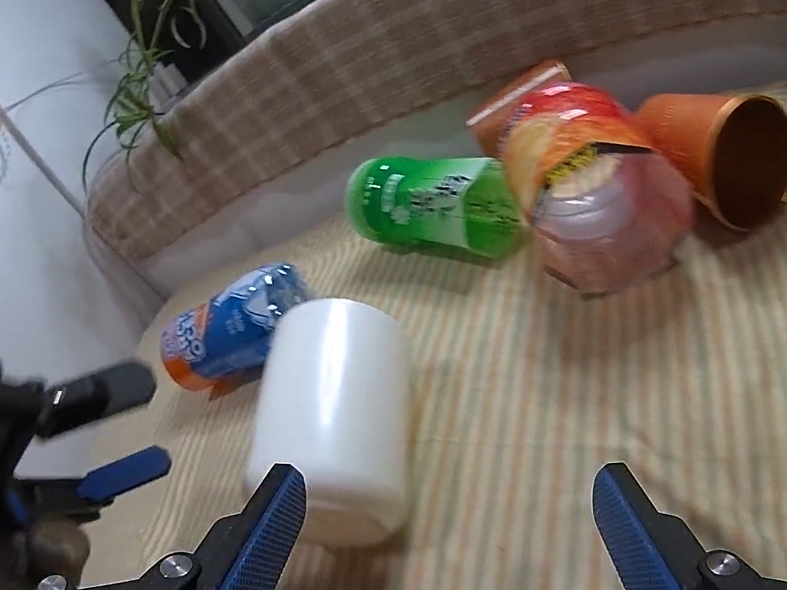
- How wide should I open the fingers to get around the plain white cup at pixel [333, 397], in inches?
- approximately 2.6 inches
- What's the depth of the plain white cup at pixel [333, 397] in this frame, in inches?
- approximately 7.1 inches
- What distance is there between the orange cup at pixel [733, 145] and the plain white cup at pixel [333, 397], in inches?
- approximately 9.3 inches
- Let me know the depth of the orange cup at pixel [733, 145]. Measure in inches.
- approximately 8.0 inches
